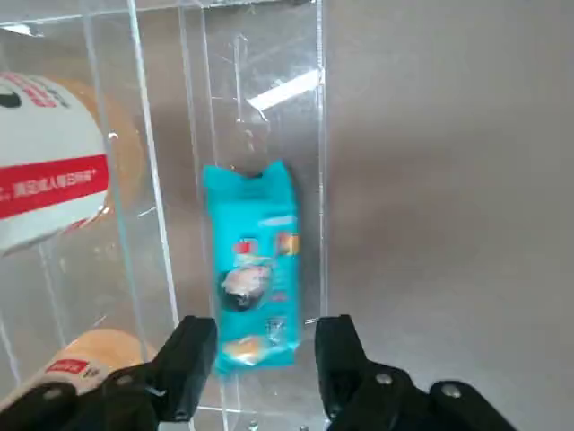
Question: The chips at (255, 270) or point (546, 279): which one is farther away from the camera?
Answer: point (546, 279)

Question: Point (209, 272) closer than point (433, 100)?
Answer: no

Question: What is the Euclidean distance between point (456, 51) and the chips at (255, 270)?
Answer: 166 millimeters

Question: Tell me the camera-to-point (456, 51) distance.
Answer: 192 millimeters

